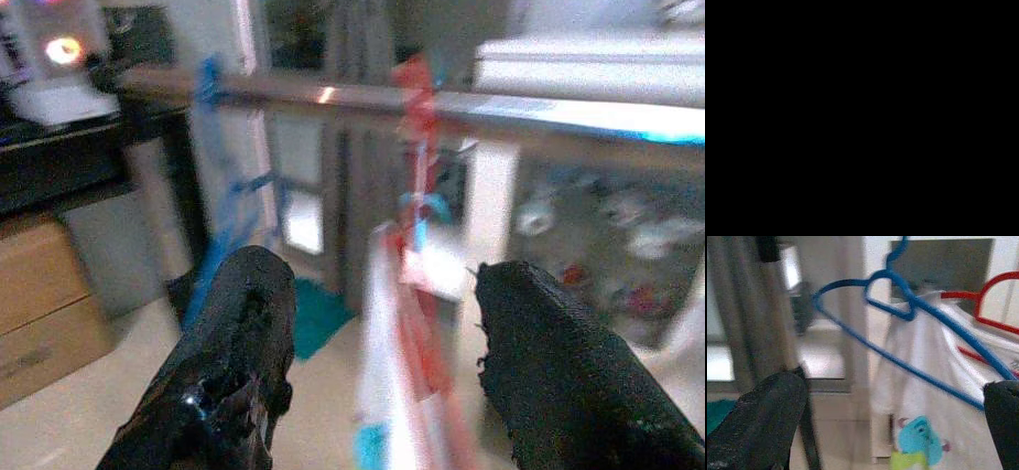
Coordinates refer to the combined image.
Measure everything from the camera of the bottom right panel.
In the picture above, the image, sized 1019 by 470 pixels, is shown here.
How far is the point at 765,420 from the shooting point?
7.0 cm

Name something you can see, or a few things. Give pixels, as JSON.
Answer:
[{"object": "blue hanger", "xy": [890, 297]}]

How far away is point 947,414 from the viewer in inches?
16.40

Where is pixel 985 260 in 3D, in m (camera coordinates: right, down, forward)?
(0.296, -0.224, 0.699)

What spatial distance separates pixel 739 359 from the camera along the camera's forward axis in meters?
1.113

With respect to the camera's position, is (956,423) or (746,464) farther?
(956,423)

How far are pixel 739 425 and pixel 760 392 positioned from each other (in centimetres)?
1.5

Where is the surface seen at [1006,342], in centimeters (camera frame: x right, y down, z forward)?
(15.8, -1.1, 31.2)

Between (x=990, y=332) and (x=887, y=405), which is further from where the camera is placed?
(x=887, y=405)

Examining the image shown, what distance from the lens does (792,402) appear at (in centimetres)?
8.6

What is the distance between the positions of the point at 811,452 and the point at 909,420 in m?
0.173

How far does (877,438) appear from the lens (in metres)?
0.999

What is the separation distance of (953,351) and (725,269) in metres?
0.878

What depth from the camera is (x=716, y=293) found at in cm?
99.9

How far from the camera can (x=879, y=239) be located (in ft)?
2.196

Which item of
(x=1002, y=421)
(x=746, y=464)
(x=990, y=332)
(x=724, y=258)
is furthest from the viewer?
(x=724, y=258)

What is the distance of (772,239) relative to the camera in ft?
0.808

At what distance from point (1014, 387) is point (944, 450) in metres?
0.406
